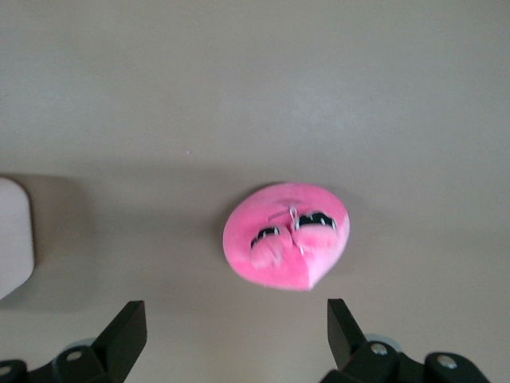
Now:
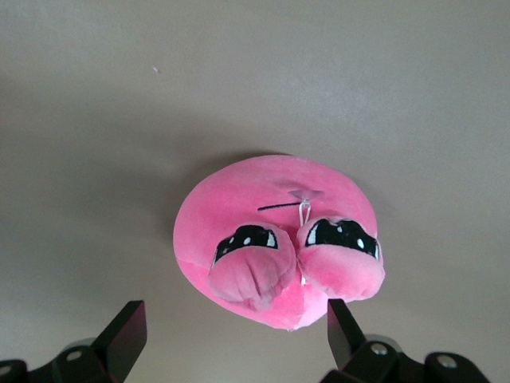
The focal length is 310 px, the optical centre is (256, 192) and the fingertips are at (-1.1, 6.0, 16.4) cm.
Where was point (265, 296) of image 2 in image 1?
[278, 256]
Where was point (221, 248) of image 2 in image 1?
[252, 244]
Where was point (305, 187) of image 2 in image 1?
[292, 200]
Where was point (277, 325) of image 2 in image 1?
[298, 285]
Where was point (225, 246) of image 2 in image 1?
[254, 241]
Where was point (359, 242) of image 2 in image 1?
[322, 220]
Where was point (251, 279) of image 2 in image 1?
[270, 250]
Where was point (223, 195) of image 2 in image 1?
[247, 216]
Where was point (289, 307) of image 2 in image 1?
[299, 267]
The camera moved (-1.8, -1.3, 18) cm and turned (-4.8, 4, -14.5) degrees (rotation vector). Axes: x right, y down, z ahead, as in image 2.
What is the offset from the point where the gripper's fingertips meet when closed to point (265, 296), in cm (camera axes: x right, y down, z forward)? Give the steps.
Match in image 1: (278, 256)
Lens distortion: small
With the camera's turn undone = (278, 256) rotated by (4.8, -4, 14.5) degrees = (243, 230)
Shift in y = 230 − 296 = -66 px
Pixels from centre = 230 − 192 = 38 px
Depth = (focal length × move down − pixels from centre × move ahead) ÷ shift = (310 × (-1.3) − 38 × 18) ÷ (-66) = (-403 − 684) ÷ (-66) = -1087 ÷ (-66) = 16.5 cm
Right of the camera = (x − centre x) × depth ÷ focal length = (265 − 256) × 16.5 ÷ 310 = 0.5 cm
Down from the camera = (y − centre y) × depth ÷ focal length = (296 − 192) × 16.5 ÷ 310 = 5.5 cm
From the fingertips = (right, down, depth) − fingertips = (0.5, 5.5, 16.5) − (-1.1, 6.0, 16.4) = (1.6, -0.5, 0.1) cm
Between the fingers? yes
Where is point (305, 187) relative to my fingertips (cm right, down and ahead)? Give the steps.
Match in image 1: (292, 200)
Lens distortion: small
With the camera's turn undone = (292, 200) rotated by (4.8, -4, 14.5) degrees = (271, 180)
Shift in x = 271 − 305 = -34 px
Pixels from centre = 271 − 256 = 15 px
Depth = (focal length × move right − pixels from centre × move ahead) ÷ shift = (310 × (-1.8) − 15 × 18) ÷ (-34) = (-558 − 270) ÷ (-34) = -828 ÷ (-34) = 24.4 cm
Right of the camera = (x − centre x) × depth ÷ focal length = (305 − 256) × 24.4 ÷ 310 = 3.9 cm
Down from the camera = (y − centre y) × depth ÷ focal length = (187 − 192) × 24.4 ÷ 310 = -0.4 cm
From the fingertips = (right, down, depth) − fingertips = (3.9, -0.4, 24.4) − (-1.1, 6.0, 16.4) = (5.0, -6.4, 8.0) cm
Between the fingers? no
